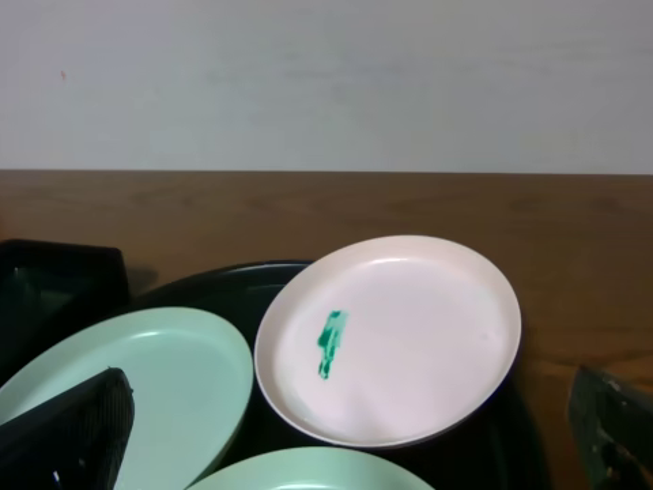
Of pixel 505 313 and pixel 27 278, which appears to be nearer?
pixel 505 313

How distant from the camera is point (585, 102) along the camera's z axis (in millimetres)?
490

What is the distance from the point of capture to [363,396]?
0.937 ft

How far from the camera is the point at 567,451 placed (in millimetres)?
241

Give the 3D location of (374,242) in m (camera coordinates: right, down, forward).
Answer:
(0.041, -0.002, 0.371)

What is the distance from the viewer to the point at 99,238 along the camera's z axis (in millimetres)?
549

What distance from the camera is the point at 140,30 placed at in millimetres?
632

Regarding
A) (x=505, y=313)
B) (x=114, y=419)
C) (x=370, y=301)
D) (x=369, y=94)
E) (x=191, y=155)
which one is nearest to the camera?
(x=114, y=419)

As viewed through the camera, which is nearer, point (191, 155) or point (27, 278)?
point (27, 278)

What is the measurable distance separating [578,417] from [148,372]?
31.7 cm

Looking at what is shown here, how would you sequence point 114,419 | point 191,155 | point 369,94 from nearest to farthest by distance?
point 114,419 < point 369,94 < point 191,155

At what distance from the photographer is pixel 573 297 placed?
0.346 m

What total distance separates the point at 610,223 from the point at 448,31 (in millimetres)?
275

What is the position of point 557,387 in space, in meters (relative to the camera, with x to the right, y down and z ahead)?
(0.148, 0.091, 0.277)

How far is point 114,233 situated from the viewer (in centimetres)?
55.9

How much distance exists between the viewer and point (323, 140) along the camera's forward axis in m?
0.625

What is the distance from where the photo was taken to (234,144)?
679mm

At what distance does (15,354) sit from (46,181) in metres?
0.538

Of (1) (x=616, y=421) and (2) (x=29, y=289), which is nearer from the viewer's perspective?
(1) (x=616, y=421)

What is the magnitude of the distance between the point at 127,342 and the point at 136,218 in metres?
0.269

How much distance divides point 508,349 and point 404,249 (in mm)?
125

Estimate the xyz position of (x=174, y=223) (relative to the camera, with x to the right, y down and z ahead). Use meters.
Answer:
(-0.189, -0.026, 0.559)

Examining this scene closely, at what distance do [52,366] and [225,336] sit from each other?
131 mm
